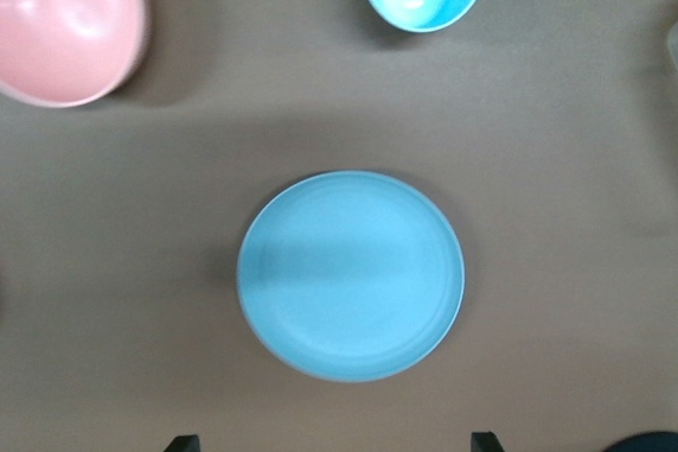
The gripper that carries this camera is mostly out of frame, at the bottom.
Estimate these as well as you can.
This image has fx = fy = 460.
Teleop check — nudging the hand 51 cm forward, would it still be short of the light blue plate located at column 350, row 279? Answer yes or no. No.
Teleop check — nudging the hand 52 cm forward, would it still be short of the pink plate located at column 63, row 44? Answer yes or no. No.
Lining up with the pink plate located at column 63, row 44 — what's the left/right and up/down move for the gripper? 22.4 cm left, then 21.3 cm up.
